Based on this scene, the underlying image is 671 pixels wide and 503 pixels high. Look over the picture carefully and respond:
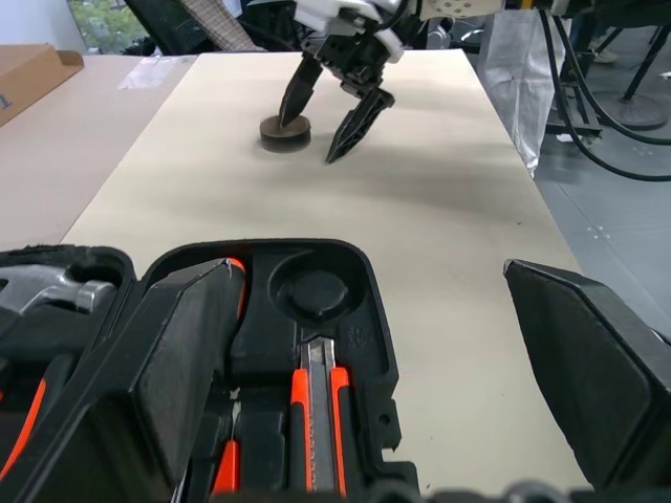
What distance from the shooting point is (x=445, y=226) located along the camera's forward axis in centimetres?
31.7

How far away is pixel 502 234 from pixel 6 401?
12.63 inches

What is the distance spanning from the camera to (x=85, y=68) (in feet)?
1.99

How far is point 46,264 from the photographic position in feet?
0.86

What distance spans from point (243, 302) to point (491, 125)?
33.6cm

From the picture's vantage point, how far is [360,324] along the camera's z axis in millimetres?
226

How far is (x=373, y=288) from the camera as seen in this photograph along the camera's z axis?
23.6 centimetres

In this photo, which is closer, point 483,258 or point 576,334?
point 576,334

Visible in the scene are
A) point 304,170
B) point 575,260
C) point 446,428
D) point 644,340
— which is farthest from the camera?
point 304,170

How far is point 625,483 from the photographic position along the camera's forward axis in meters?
0.06

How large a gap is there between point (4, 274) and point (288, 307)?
0.18 m

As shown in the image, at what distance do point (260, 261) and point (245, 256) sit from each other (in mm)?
13

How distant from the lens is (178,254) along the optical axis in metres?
0.26

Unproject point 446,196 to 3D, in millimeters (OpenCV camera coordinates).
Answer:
(92, -49, 345)

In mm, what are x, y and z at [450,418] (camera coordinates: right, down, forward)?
(58, 83, 208)

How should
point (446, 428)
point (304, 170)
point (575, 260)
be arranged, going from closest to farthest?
point (446, 428)
point (575, 260)
point (304, 170)

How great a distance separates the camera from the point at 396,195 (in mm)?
347

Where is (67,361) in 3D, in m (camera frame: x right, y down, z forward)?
(-0.138, 0.055, 0.210)

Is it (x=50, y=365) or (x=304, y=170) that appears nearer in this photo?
(x=50, y=365)

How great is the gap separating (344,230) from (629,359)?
260 mm

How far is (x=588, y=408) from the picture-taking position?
0.232ft

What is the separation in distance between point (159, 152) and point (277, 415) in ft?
1.06

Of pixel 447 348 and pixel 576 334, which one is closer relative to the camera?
pixel 576 334
